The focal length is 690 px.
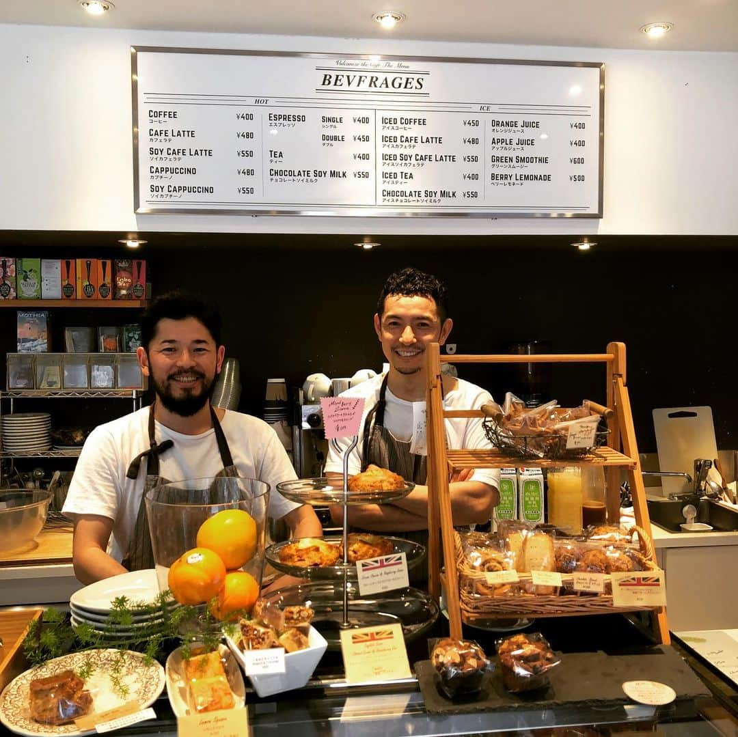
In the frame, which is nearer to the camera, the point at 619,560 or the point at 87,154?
the point at 619,560

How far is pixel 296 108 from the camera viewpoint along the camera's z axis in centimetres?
264

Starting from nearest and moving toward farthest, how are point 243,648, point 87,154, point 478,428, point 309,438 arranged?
point 243,648 < point 478,428 < point 87,154 < point 309,438

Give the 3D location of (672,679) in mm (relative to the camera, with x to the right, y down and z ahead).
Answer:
(524, 538, 1197)

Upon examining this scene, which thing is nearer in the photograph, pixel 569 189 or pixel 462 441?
pixel 462 441

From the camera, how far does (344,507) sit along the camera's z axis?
139 cm

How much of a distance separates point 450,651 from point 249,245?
7.40 feet

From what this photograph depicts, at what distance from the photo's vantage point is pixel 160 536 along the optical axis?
1268 mm

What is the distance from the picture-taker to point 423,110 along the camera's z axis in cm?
269

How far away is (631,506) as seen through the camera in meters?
3.18

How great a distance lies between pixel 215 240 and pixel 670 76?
196cm

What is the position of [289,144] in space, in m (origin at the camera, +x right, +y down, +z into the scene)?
(-0.30, -0.85, 2.64)

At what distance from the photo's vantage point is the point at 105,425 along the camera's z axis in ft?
6.67

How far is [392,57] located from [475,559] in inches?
80.5

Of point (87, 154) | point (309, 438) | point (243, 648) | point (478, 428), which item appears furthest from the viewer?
point (309, 438)

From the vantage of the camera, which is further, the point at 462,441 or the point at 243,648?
the point at 462,441

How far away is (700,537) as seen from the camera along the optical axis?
281cm

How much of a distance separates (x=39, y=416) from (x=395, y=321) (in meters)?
1.81

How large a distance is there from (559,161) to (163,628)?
228 cm

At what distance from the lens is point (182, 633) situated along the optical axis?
46.6 inches

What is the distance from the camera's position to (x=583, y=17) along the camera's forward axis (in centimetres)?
249

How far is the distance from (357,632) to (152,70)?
2.20 m

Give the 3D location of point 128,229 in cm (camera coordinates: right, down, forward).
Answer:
(-91, -52, 262)
